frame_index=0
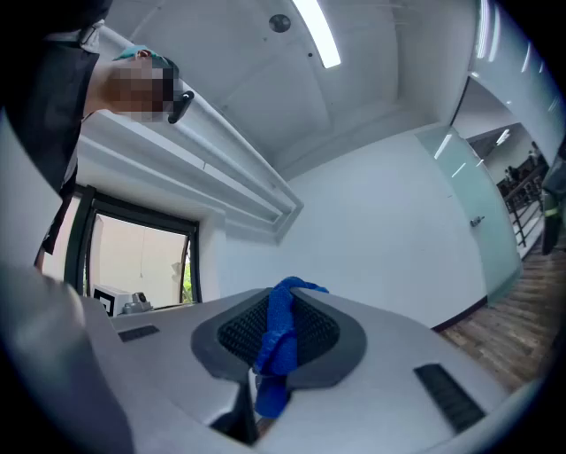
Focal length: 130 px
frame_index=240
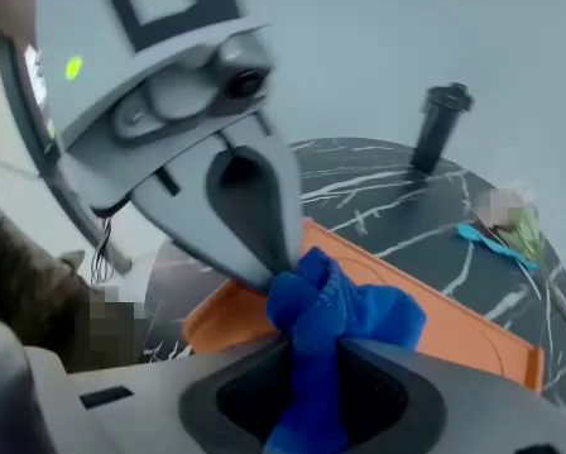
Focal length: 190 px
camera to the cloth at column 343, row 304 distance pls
about 10 cm
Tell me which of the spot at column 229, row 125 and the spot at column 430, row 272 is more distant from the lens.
the spot at column 430, row 272
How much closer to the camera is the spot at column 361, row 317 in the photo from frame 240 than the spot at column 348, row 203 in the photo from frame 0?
144 cm
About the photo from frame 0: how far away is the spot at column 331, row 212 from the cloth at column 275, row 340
about 168 cm
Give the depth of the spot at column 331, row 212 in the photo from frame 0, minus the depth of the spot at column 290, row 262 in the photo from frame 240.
150 cm
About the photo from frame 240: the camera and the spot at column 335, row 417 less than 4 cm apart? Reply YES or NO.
NO
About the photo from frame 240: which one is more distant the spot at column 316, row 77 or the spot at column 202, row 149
the spot at column 316, row 77
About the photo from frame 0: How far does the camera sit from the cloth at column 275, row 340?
about 8 cm
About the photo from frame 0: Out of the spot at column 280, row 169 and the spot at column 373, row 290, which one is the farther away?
the spot at column 280, row 169
